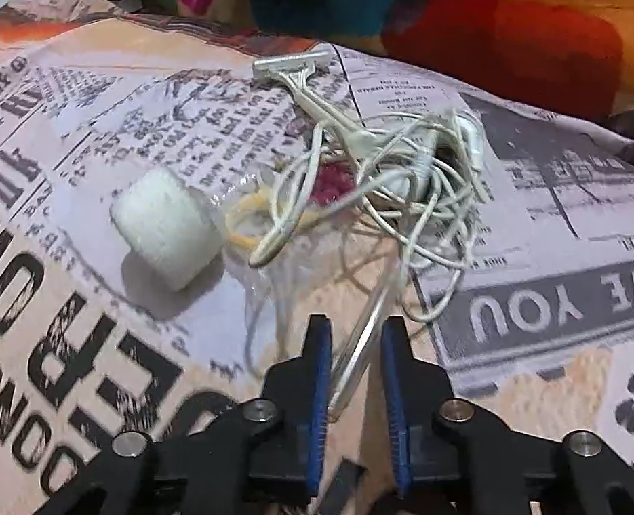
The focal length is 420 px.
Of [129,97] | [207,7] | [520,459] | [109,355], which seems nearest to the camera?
[520,459]

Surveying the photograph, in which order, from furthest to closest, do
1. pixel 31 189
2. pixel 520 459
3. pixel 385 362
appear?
pixel 31 189
pixel 385 362
pixel 520 459

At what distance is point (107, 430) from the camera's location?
11.8 centimetres

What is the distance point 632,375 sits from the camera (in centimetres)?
11.2

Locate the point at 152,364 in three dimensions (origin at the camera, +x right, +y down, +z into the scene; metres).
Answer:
(-0.056, 0.036, 0.130)

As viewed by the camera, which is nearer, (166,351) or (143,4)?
(166,351)

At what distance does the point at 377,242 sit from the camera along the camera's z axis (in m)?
0.15

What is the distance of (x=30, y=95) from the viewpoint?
23.9cm

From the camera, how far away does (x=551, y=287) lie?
5.24 inches

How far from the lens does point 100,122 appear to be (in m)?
0.21

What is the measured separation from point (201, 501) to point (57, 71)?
0.32m

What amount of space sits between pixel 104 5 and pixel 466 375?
1.996ft

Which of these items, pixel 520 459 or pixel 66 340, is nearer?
pixel 520 459

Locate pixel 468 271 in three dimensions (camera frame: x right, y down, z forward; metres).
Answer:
(0.053, 0.005, 0.140)

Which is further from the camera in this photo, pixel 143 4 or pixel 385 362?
pixel 143 4

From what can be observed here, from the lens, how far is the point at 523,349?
123 mm

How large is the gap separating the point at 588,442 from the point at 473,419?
2.4 centimetres

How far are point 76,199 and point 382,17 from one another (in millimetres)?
244

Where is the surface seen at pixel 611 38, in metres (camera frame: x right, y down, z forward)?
(0.188, -0.139, 0.192)

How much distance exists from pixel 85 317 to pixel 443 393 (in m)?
0.13

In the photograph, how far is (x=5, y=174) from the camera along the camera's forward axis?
192 millimetres

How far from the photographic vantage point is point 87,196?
0.17 metres

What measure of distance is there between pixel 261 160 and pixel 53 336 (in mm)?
113
